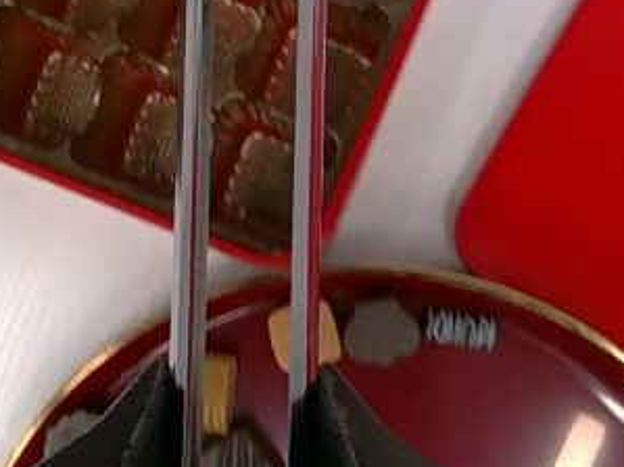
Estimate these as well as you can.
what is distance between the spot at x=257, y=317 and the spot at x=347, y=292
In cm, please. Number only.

3.6

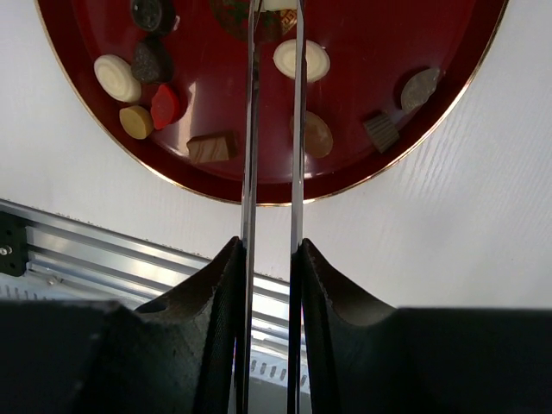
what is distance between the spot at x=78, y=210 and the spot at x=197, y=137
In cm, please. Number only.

15.0

